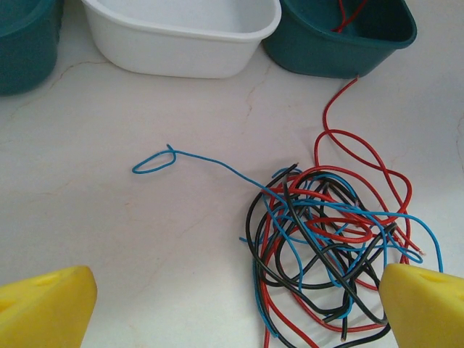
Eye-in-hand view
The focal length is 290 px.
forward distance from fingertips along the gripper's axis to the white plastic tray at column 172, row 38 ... 0.16 meters.
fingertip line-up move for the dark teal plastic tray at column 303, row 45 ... 0.06 meters right, then 0.07 meters up.
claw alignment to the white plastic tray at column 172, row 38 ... 0.05 meters left, then 0.07 meters up.
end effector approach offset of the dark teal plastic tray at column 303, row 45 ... 0.22 meters.
